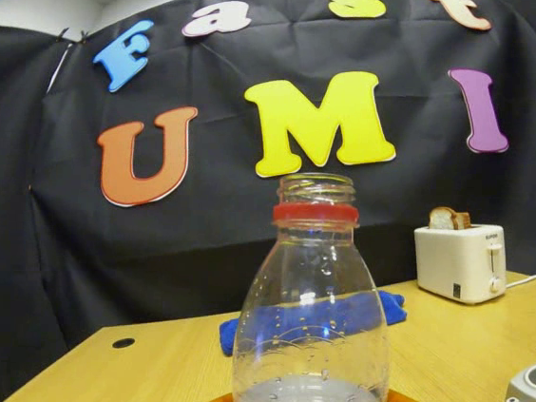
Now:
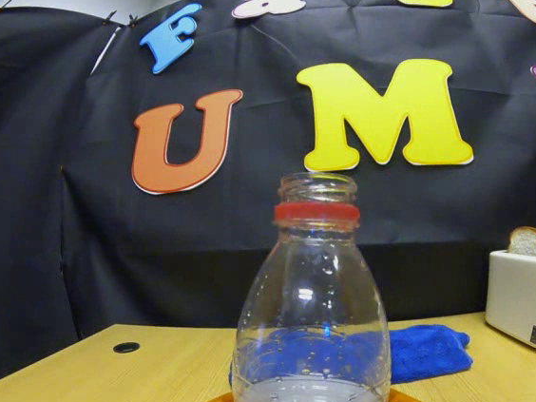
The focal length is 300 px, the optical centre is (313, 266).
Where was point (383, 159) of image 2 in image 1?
[321, 162]
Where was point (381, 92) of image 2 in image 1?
[317, 104]
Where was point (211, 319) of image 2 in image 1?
[190, 312]
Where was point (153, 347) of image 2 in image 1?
[145, 341]
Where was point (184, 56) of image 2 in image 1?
[139, 75]
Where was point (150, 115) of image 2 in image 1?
[113, 133]
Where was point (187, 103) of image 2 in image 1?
[147, 120]
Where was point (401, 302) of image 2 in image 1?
hidden
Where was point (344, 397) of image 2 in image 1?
moved
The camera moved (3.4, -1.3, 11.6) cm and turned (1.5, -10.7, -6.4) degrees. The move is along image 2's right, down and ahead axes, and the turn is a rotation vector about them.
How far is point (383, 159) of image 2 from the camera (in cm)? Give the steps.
Same point in image 1: (321, 162)
Lens distortion: too large to triangulate
Estimated depth ≈ 51.4 cm
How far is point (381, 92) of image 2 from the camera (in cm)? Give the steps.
Same point in image 1: (317, 104)
Lens distortion: too large to triangulate
Estimated depth ≈ 50.1 cm
